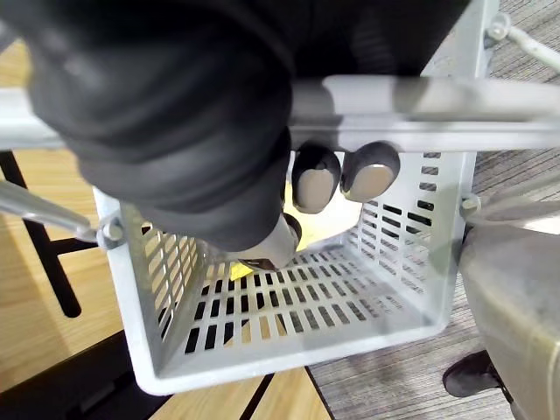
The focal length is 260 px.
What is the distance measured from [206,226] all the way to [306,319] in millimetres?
236

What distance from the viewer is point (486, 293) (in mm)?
164

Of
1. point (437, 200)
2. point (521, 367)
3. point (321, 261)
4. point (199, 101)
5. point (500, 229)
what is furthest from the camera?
point (321, 261)

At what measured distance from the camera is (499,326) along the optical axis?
5.94 inches

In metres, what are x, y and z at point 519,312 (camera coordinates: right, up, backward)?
(0.131, -0.049, -0.138)

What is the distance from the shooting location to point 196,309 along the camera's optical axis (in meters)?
0.289

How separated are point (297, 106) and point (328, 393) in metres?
0.827

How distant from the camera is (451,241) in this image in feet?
0.791

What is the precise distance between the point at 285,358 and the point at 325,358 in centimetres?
4.0

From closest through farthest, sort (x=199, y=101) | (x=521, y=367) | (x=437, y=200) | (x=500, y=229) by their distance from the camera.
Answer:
(x=199, y=101)
(x=521, y=367)
(x=500, y=229)
(x=437, y=200)

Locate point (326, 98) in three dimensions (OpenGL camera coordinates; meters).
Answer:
(0.015, 0.034, -0.074)

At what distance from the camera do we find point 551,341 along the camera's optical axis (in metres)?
0.117

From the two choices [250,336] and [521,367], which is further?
[250,336]

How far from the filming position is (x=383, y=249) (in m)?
0.339

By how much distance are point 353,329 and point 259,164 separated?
25.4cm

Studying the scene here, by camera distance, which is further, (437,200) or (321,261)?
(321,261)

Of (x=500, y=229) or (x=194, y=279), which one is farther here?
(x=194, y=279)

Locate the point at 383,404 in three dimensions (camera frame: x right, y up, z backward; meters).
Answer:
(0.285, -0.475, -0.679)

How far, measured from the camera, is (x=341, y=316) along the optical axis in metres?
0.284

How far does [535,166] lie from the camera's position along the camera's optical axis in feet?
1.629

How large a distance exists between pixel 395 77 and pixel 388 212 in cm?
27.2

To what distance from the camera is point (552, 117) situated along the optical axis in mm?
81

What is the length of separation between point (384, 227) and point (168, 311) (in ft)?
0.872
